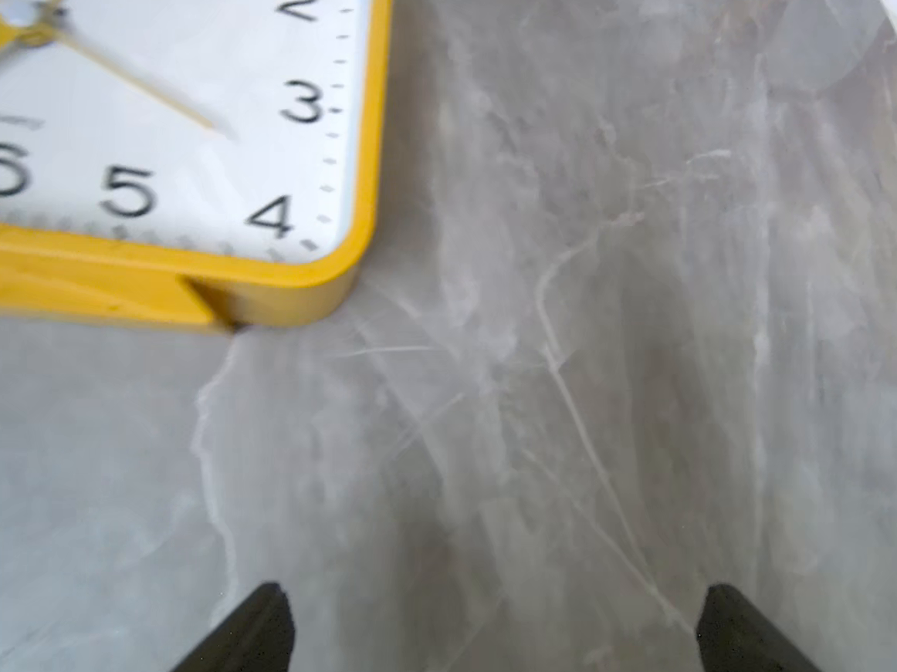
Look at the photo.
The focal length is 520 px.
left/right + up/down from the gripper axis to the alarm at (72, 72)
Shift 9 centimeters left and 8 centimeters up.
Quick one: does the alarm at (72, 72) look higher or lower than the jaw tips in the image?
The alarm at (72, 72) is higher in the image.
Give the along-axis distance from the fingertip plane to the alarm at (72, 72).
Around 6 centimeters to go.
